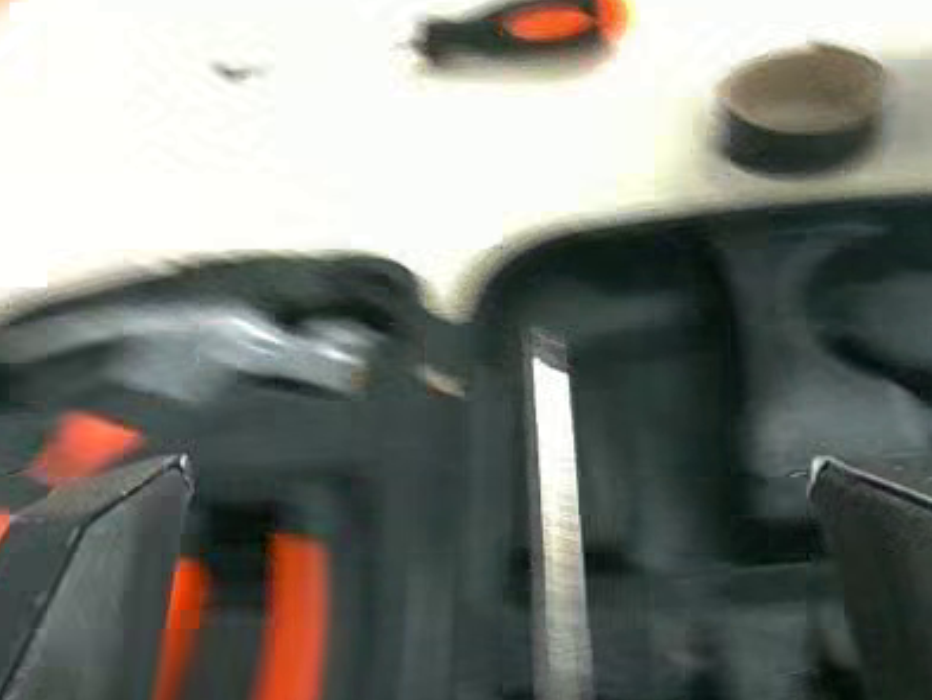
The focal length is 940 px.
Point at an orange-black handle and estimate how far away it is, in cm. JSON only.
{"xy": [565, 22], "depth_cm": 36.9}
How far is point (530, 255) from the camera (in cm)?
23.6
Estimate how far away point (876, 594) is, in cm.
8.7
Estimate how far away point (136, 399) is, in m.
0.23
